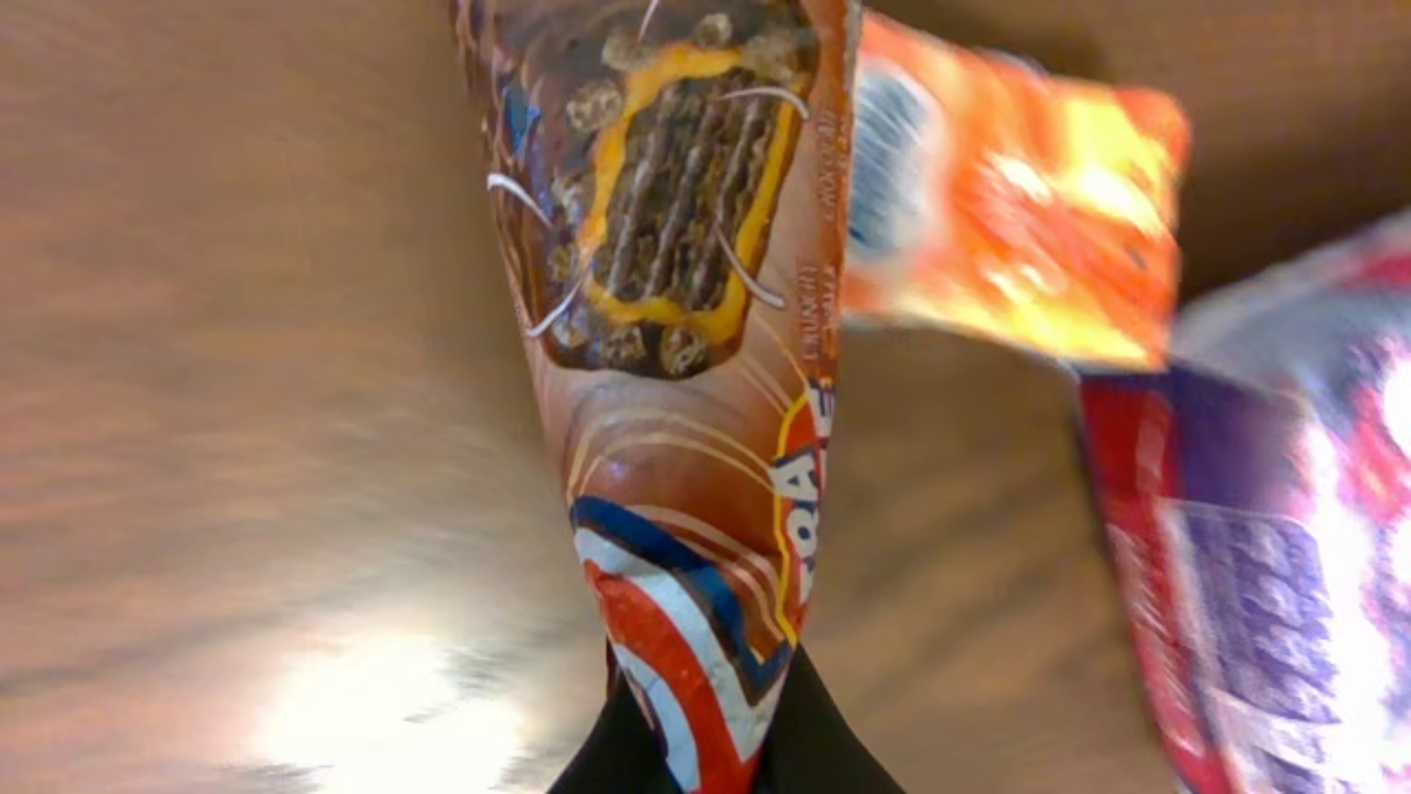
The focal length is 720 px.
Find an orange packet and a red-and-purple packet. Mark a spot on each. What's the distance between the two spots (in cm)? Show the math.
Orange packet: at (1026, 201), depth ≈ 13.0 cm
Red-and-purple packet: at (1257, 576), depth ≈ 13.1 cm
Difference in the image plane ≈ 8.1 cm
Depth difference = 13.1 - 13.0 = 0.1 cm
Straight-line distance = √(difference in the image plane² + depth difference²) = √(8.1² + 0.1²) = 8.1 cm
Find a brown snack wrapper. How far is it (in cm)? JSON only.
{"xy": [686, 331], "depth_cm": 6.7}
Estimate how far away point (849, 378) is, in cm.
15.8
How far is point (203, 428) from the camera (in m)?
0.136
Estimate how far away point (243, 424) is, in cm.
13.8
